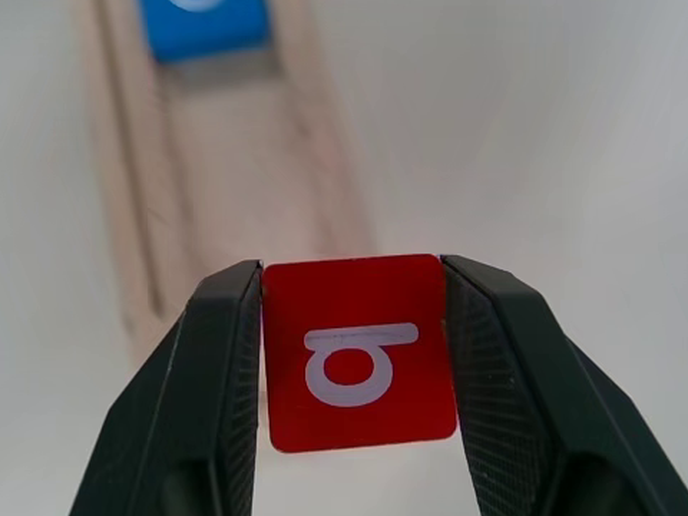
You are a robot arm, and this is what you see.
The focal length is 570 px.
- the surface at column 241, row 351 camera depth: 7.1 cm
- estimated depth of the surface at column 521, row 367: 6.7 cm
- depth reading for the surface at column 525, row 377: 6.6 cm
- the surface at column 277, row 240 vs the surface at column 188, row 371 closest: The surface at column 188, row 371
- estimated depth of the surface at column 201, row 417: 6.2 cm
